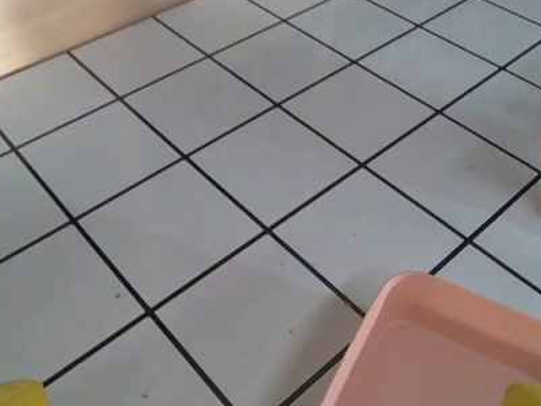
Pick the farther one: the surface at (x=337, y=279) or the surface at (x=22, y=88).
surface at (x=22, y=88)
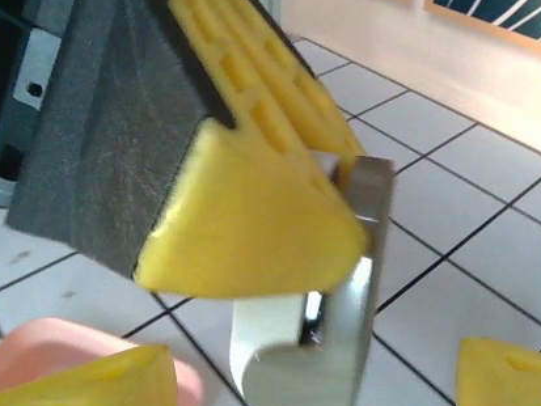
Pick the farther one: the surface at (x=235, y=33) or the surface at (x=161, y=330).
surface at (x=161, y=330)
